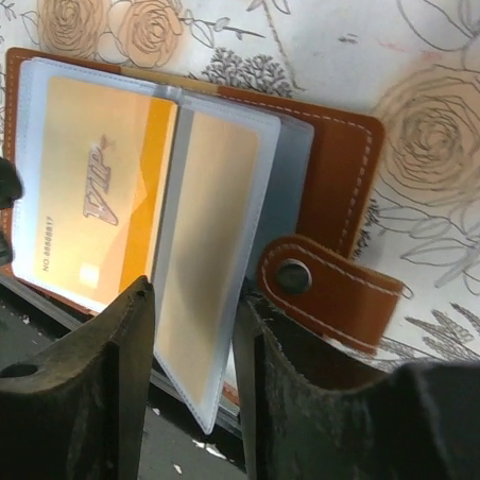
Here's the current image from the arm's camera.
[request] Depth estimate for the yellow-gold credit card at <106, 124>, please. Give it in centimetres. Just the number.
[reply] 17.0
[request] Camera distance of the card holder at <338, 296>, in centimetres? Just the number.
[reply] 12.5
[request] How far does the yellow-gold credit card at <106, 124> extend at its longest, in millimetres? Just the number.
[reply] 86
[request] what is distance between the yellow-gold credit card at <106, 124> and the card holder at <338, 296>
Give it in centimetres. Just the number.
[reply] 10.2
